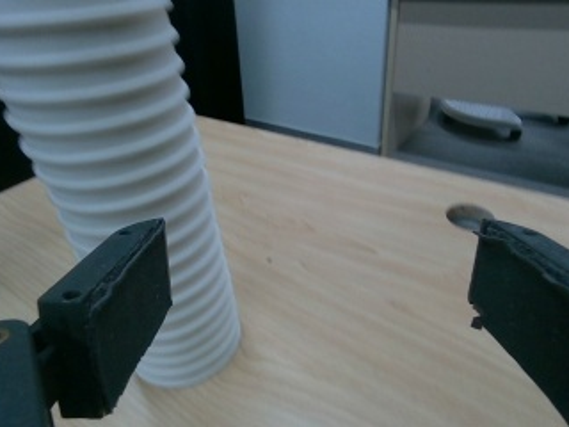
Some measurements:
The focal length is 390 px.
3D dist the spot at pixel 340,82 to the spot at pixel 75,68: 1.611 m
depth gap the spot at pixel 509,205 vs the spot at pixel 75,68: 0.270 m
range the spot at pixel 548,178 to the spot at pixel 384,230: 1.472 m
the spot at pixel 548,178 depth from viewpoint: 1.521 m
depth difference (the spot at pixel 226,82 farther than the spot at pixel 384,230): 1.253 m
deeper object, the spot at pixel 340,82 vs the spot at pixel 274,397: the spot at pixel 340,82
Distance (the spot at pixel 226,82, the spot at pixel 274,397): 1.572 m
